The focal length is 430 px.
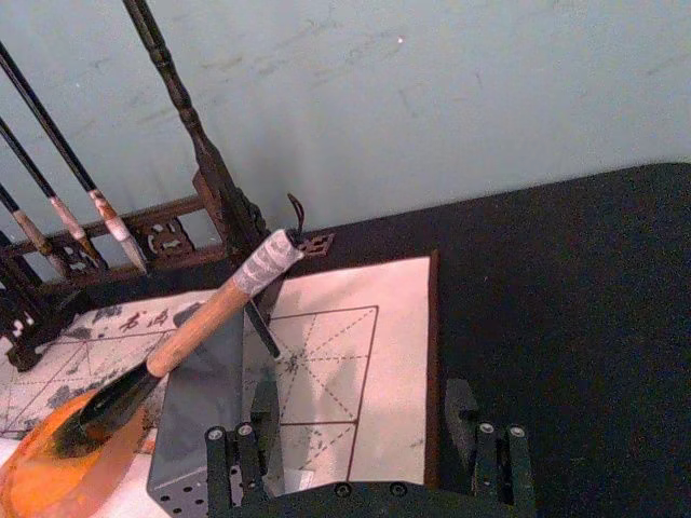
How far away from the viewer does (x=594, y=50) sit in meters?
0.32

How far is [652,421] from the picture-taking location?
192 millimetres

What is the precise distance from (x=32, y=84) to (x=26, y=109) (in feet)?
0.11

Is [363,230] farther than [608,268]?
Yes

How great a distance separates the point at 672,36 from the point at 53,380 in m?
0.58

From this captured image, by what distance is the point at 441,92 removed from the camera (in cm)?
36.1

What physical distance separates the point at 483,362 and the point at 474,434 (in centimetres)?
11.6

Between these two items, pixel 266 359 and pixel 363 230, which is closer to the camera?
pixel 266 359

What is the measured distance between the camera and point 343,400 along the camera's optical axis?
25.6 cm

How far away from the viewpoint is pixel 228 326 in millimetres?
246

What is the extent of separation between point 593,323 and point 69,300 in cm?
48.2

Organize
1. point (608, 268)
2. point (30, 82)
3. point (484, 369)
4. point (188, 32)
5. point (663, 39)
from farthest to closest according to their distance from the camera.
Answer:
point (30, 82) → point (188, 32) → point (663, 39) → point (608, 268) → point (484, 369)

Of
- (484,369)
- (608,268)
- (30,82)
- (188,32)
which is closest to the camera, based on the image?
(484,369)

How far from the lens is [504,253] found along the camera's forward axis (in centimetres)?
32.1

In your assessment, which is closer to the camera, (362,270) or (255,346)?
(255,346)

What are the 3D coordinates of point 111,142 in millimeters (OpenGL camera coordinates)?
(-246, 124, -449)

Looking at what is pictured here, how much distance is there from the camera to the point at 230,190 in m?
0.32

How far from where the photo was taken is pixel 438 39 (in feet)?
1.11

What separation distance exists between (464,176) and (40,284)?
0.42 metres

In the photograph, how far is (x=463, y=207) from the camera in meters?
0.39

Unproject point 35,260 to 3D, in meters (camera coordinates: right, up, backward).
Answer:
(-0.400, -0.002, -0.547)

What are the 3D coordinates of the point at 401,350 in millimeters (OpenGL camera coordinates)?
(38, -59, -274)

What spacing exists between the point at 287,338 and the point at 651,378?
22.4 centimetres
